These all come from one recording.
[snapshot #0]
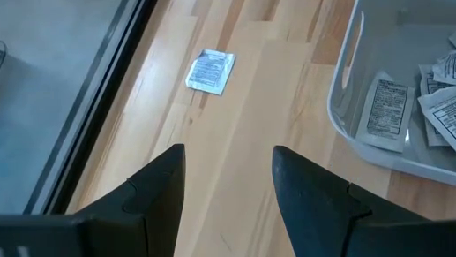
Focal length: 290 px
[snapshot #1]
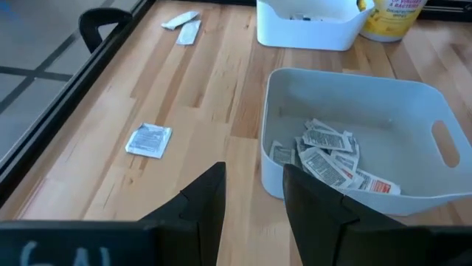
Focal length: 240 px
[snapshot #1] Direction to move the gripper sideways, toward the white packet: left.
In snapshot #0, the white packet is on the right.
